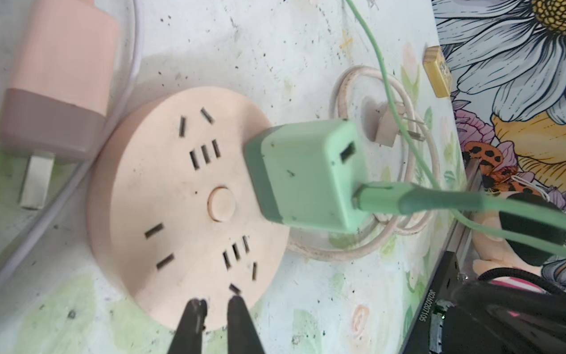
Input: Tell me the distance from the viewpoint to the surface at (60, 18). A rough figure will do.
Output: Around 7 centimeters.
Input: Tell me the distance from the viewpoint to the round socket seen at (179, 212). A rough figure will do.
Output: Around 12 centimeters.
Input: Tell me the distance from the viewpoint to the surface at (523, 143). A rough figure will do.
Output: Around 56 centimeters.
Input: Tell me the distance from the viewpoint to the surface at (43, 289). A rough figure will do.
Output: Around 10 centimeters.
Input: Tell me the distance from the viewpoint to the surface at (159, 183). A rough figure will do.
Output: Around 11 centimeters.
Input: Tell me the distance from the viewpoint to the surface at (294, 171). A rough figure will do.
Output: Around 13 centimeters.
